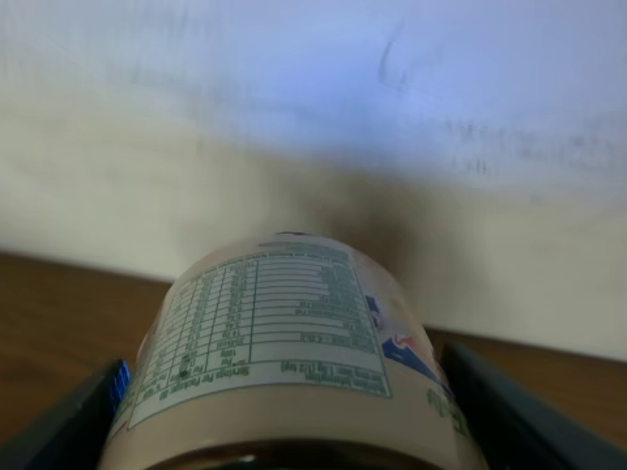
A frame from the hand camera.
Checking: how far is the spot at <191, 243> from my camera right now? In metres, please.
~0.225 metres
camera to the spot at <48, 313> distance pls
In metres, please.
~0.223 metres
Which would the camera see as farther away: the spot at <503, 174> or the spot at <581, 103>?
the spot at <503, 174>
